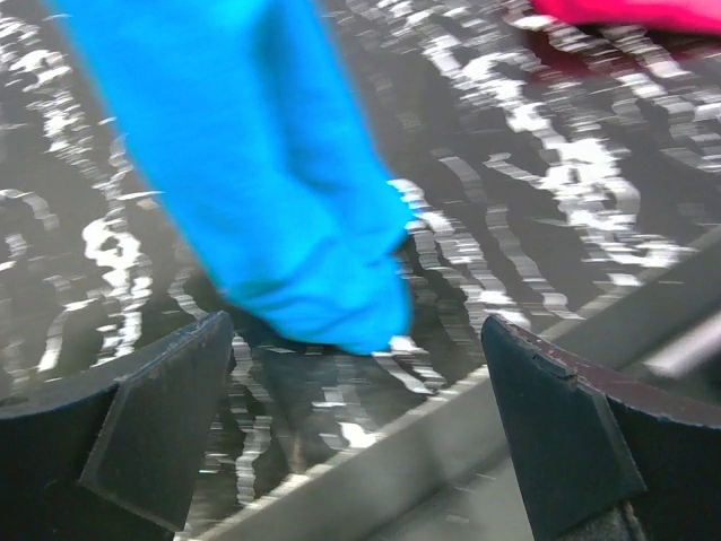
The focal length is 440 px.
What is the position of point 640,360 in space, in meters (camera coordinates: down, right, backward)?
(0.051, 0.159, -0.247)

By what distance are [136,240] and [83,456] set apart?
0.232m

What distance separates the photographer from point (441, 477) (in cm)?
21.6

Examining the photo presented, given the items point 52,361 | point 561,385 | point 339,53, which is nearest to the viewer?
point 561,385

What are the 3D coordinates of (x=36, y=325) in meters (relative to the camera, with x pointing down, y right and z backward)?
(0.032, -0.186, -0.250)

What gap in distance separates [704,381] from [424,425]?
158mm

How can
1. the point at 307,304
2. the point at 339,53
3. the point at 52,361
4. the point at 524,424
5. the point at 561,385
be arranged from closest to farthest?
1. the point at 561,385
2. the point at 524,424
3. the point at 307,304
4. the point at 52,361
5. the point at 339,53

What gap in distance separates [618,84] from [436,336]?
0.269m

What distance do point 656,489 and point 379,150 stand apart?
280mm

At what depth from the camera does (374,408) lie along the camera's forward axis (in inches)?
9.14

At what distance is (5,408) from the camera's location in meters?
0.072

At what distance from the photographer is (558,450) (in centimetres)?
9.3

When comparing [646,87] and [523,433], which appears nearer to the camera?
[523,433]

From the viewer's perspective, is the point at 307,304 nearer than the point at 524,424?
No

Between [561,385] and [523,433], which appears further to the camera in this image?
[523,433]

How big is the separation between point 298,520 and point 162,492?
12.6 centimetres

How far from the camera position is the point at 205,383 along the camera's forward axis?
0.126 meters

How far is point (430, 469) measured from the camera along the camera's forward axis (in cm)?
21.7

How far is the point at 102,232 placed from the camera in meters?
0.280

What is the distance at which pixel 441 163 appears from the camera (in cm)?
31.0

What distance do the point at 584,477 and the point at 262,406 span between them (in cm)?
18.0

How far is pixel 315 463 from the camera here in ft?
0.719

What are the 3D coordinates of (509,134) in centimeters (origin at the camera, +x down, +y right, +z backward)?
(-10.0, 11.0, -32.4)
